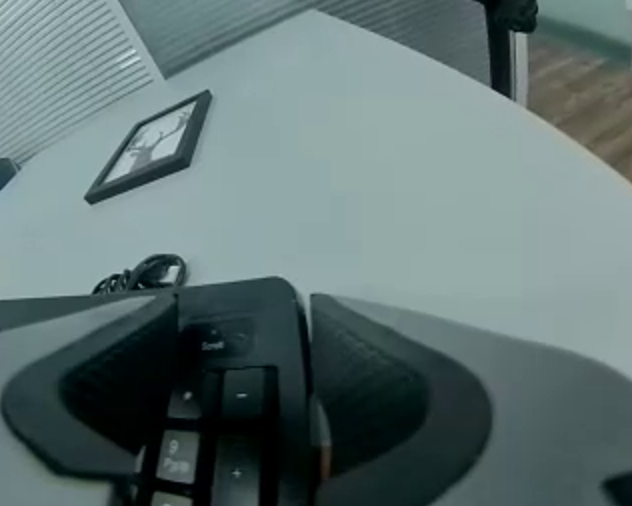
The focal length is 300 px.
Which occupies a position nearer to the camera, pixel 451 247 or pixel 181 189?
pixel 451 247

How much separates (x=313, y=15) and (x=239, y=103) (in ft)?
1.282

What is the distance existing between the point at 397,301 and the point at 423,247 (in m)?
0.030

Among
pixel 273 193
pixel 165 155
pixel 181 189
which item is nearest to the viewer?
pixel 273 193

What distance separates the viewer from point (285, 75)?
0.339m

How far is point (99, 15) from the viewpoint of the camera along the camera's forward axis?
17.72 inches

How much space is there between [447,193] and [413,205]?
2.0 centimetres

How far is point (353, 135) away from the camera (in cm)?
21.7

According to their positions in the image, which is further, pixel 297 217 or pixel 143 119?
pixel 143 119

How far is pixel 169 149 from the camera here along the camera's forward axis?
297 millimetres

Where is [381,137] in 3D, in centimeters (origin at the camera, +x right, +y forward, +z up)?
(4.9, 20.6, 7.9)

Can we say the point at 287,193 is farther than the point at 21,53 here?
No

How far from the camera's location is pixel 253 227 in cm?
19.3

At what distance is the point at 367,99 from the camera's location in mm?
241

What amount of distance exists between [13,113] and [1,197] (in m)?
0.340

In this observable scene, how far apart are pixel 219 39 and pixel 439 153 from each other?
0.693 m

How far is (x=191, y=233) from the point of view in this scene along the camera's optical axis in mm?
208

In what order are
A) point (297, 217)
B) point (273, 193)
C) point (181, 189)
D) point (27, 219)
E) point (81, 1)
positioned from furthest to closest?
point (81, 1) > point (27, 219) > point (181, 189) > point (273, 193) > point (297, 217)

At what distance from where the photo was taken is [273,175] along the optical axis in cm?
21.9

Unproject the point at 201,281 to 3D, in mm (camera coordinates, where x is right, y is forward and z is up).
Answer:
(-68, 177, -19)

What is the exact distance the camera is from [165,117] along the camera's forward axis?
38.5 centimetres

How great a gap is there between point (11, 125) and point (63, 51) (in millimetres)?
366

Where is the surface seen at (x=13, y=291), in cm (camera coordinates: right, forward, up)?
(-30.6, 22.9, -6.8)
